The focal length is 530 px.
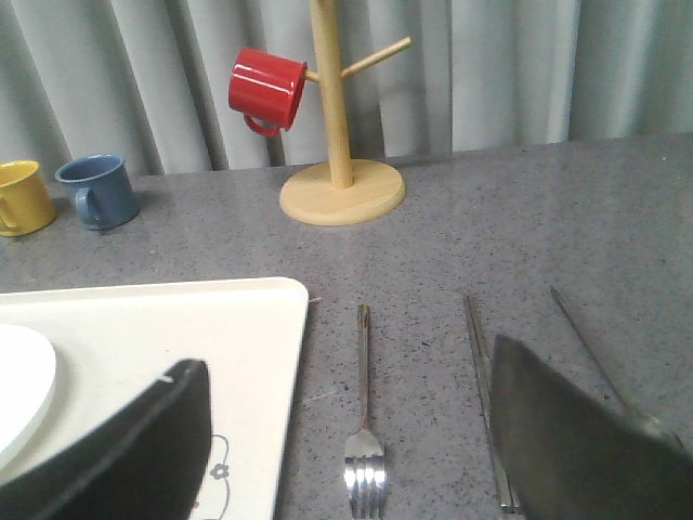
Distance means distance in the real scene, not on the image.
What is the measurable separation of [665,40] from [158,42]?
60.4 cm

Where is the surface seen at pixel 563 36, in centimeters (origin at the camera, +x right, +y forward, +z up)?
(25.4, 62.1, 24.3)

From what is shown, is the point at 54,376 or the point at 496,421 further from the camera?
the point at 54,376

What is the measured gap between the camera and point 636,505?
63 mm

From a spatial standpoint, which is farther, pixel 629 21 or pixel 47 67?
pixel 47 67

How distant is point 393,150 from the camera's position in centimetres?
71.1

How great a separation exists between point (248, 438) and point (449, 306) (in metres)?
0.191

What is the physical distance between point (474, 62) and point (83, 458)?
2.118 feet

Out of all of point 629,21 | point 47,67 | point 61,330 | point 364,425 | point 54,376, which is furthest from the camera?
point 47,67

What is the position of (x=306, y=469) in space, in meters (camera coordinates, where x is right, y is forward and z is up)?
(-0.022, 0.331, -0.137)

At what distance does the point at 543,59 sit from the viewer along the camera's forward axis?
2.113ft

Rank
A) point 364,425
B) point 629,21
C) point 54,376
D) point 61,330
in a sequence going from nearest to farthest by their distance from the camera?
point 364,425 < point 54,376 < point 61,330 < point 629,21

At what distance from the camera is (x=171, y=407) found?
0.306ft

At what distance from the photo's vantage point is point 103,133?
72.9 centimetres

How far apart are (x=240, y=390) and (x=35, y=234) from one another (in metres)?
0.389

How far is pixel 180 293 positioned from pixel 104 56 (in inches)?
14.87

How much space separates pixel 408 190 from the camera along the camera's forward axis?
0.619 m

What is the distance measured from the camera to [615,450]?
75 mm

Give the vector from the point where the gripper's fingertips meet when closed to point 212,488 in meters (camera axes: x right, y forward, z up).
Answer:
(-0.082, 0.210, -0.114)

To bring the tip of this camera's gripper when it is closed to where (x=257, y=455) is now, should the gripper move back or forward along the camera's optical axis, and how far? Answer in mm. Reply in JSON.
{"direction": "forward", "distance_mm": 224}

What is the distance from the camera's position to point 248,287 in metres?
0.482

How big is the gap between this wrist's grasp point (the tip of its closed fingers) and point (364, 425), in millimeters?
249

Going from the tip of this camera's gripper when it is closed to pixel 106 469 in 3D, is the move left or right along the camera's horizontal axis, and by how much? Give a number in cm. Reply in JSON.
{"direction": "left", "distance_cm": 3.5}

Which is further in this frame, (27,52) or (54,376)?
(27,52)

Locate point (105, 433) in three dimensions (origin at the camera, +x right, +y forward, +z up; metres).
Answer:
(-0.037, 0.083, -0.029)

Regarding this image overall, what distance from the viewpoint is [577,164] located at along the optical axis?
62.6 cm

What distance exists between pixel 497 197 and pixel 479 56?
17.8 centimetres
